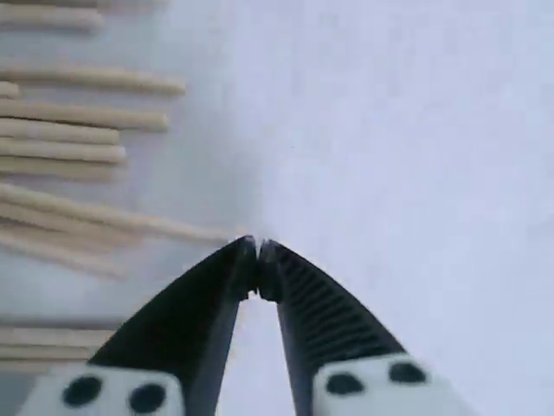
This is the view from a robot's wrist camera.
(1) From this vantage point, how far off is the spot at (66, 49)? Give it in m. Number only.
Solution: 0.117
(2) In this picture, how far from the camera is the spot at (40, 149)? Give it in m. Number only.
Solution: 0.120
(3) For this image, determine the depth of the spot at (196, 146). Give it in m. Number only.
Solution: 0.127
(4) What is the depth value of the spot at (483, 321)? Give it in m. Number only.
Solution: 0.151
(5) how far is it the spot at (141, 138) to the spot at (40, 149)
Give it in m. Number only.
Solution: 0.030
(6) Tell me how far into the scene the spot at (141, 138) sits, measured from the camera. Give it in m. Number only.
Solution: 0.124
